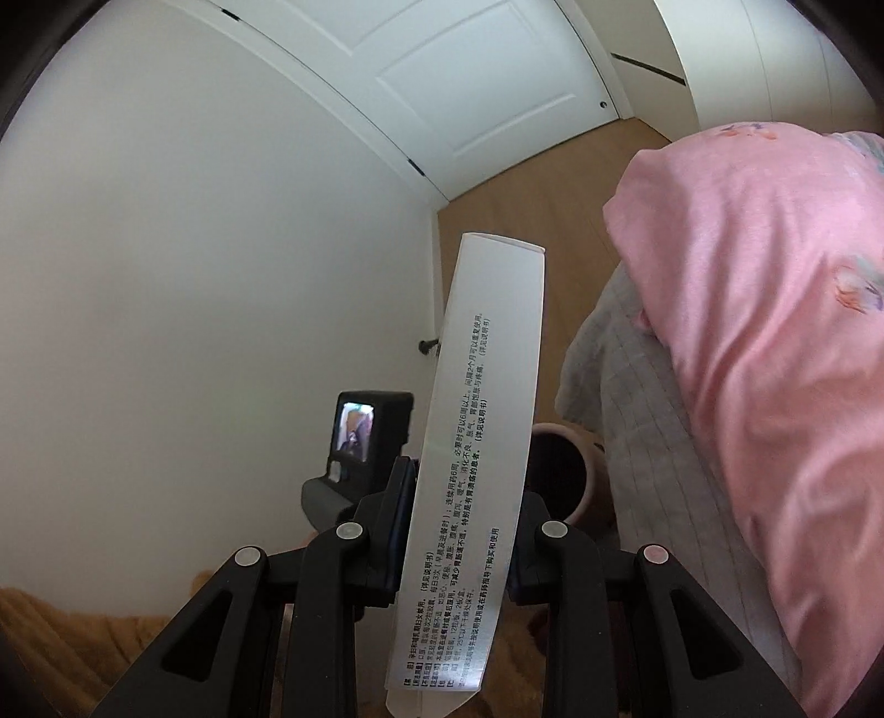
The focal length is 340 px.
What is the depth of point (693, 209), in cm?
11.7
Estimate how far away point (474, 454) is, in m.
0.080
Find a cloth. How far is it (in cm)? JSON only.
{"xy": [704, 258], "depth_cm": 11.8}
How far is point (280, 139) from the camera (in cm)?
74.4
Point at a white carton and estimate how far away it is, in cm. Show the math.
Position in the image: (471, 479)
Edge pixels: (419, 472), (522, 489)
Apparent size = sqrt((522 - 419)^2 + (489 - 472)^2) = 104 px
Real size: about 2.5 cm
Distance = focal length * real size / apparent size = 340 * 2.5 / 104 = 8.2 cm
